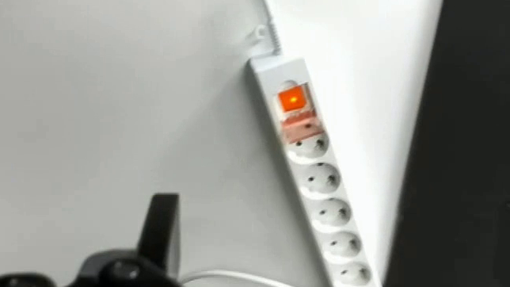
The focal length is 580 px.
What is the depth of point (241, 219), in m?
0.61
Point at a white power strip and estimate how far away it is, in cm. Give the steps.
Position in the image: (280, 74)
Endpoints: (297, 194), (341, 178)
Span in the image = √((341 - 297)² + (194 - 178)²) = 47 px
Actual span ≈ 4.5 cm
Depth = focal length · actual span / span in the image = 580 · 4.5 / 47 = 55.5 cm
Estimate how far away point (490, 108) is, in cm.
57.8
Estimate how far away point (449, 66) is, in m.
0.55
